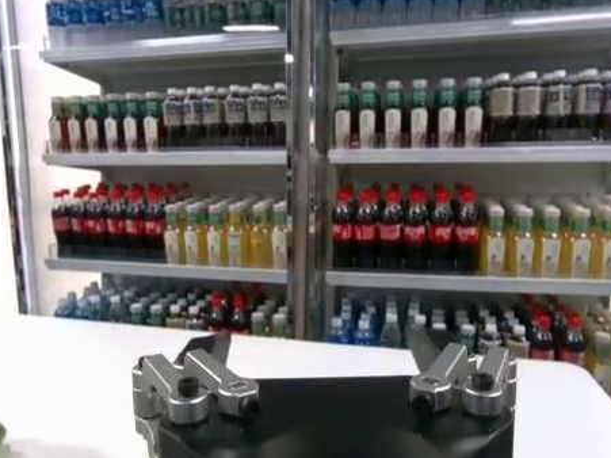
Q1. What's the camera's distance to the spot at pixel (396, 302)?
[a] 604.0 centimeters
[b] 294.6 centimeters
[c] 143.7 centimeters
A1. c

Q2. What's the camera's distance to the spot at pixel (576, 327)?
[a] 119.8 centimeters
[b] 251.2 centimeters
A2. a

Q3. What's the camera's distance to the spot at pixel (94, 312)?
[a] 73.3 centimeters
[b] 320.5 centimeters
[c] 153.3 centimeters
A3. c

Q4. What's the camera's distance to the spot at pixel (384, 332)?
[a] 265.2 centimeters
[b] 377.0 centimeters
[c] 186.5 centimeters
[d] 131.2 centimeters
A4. d

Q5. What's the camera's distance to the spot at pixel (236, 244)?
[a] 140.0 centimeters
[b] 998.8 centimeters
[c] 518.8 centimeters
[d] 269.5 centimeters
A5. a

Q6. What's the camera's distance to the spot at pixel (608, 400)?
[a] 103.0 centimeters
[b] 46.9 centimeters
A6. b

